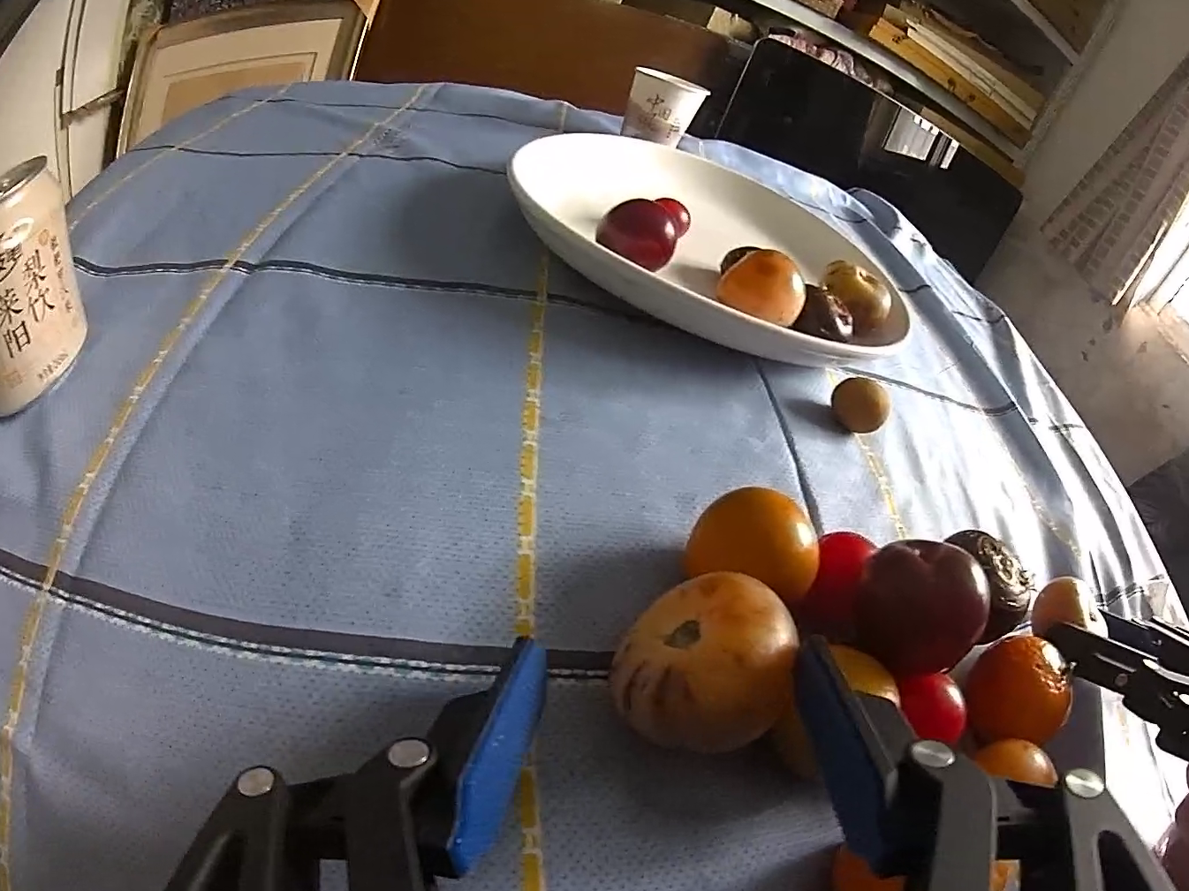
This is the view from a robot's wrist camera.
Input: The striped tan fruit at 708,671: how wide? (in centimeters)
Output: My estimate is 4 cm.
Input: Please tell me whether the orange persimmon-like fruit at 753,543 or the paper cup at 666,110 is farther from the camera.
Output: That's the paper cup.
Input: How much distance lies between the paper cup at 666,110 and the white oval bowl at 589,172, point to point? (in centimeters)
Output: approx 17 cm
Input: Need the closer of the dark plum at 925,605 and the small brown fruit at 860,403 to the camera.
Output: The dark plum is nearer the lens.
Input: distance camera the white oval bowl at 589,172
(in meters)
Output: That's 0.31 m.
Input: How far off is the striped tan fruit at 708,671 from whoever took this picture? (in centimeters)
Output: About 11 cm from the camera.
